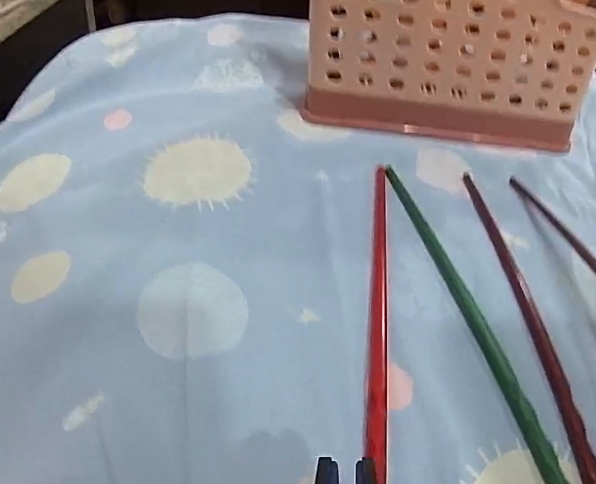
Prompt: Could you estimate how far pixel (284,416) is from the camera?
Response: ~167 mm

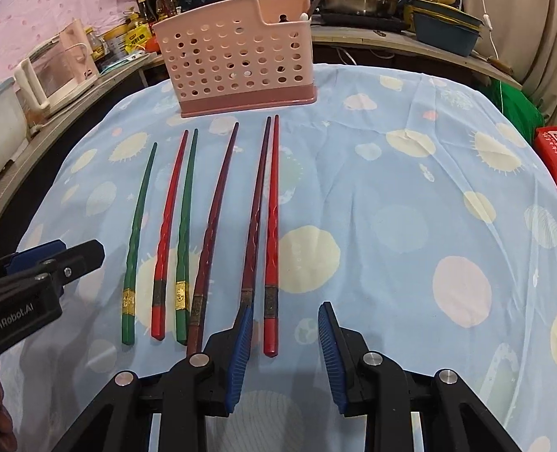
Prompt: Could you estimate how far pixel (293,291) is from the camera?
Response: ~142 mm

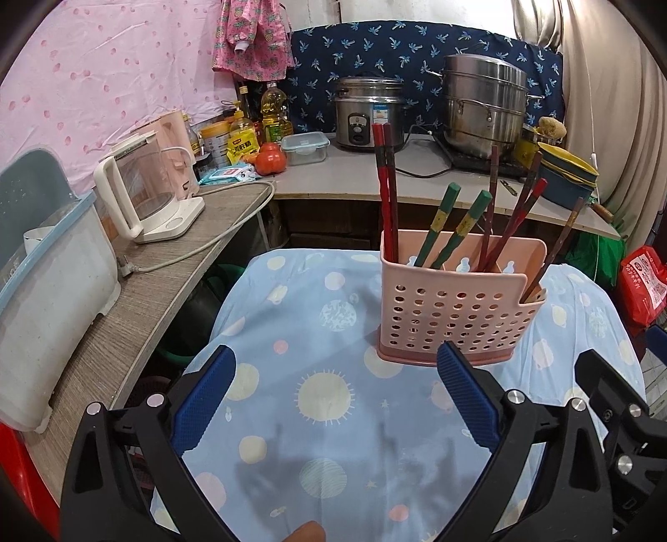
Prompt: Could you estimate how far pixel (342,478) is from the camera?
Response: ~192 mm

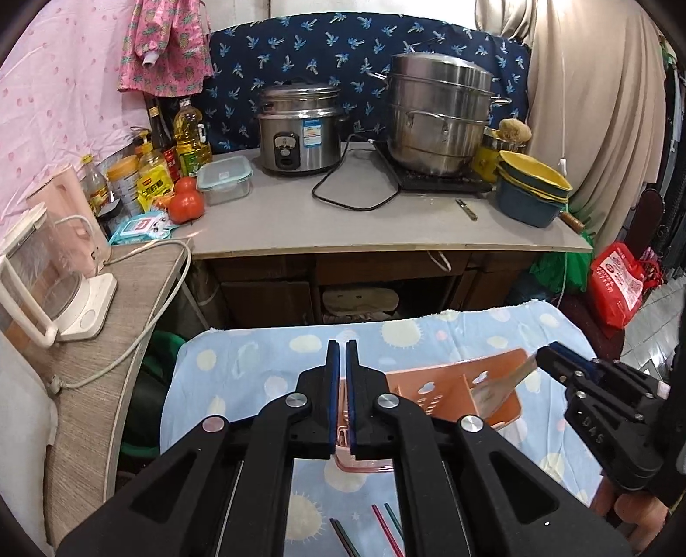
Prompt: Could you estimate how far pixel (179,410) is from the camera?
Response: ~289 mm

